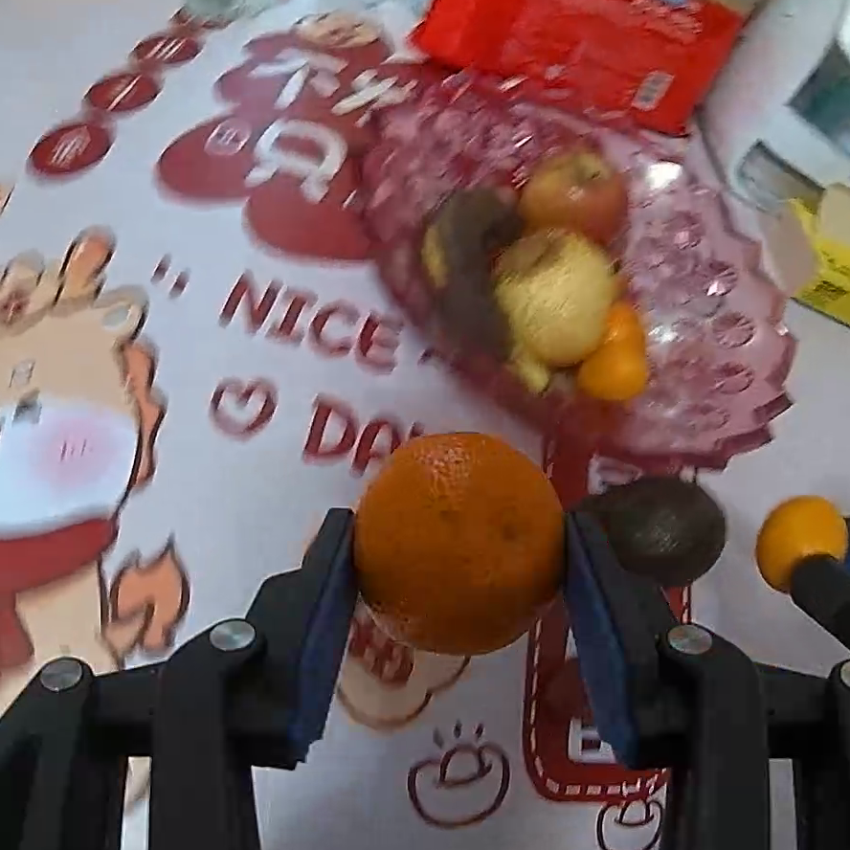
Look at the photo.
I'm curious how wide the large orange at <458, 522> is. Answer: Around 4.0 cm
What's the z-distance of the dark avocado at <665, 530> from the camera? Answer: Around 24.2 cm
